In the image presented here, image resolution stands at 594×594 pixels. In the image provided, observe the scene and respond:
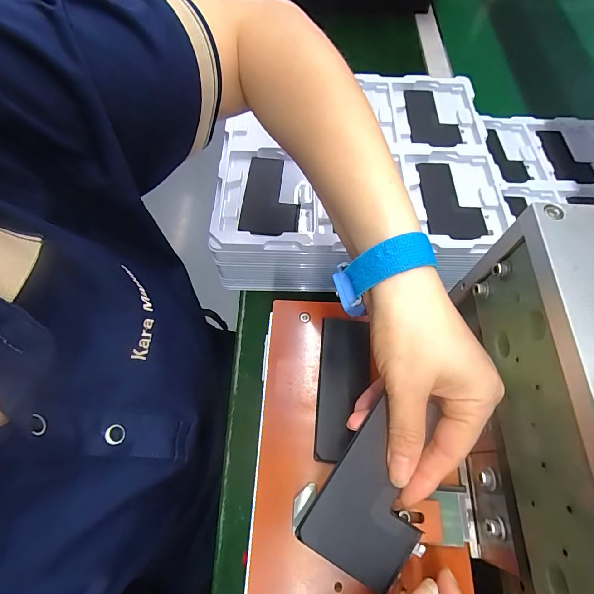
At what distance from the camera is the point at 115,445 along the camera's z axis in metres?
0.213

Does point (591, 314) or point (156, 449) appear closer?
point (591, 314)

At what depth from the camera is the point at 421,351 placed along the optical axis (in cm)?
17.5

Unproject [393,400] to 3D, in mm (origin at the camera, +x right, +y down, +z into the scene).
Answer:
(52, 56, 189)

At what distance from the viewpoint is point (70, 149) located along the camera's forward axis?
0.205m

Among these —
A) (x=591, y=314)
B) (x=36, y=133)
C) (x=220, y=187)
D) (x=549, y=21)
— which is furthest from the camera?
(x=549, y=21)

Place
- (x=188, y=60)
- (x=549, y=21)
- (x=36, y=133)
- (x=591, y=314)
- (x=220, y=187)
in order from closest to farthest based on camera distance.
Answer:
(x=591, y=314) < (x=36, y=133) < (x=188, y=60) < (x=220, y=187) < (x=549, y=21)

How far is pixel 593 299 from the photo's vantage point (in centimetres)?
15.6

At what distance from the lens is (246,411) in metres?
0.366

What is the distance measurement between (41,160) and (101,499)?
7.66 inches

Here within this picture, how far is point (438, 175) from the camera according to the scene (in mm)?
416

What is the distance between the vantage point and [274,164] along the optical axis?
0.408m

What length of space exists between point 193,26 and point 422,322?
0.747 ft

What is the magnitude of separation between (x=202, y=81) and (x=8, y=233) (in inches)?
5.94

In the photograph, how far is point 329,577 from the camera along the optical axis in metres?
0.218

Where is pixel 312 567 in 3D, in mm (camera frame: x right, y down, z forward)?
(10, 170, 220)

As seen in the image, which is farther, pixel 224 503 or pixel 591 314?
pixel 224 503

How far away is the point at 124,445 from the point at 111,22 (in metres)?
0.245

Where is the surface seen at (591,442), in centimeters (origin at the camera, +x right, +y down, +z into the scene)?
(12.0, 5.9, 14.2)

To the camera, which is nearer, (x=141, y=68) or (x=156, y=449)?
(x=141, y=68)

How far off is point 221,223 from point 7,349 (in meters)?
0.239

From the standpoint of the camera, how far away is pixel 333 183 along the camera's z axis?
8.45 inches

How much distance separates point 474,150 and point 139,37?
37.8 centimetres
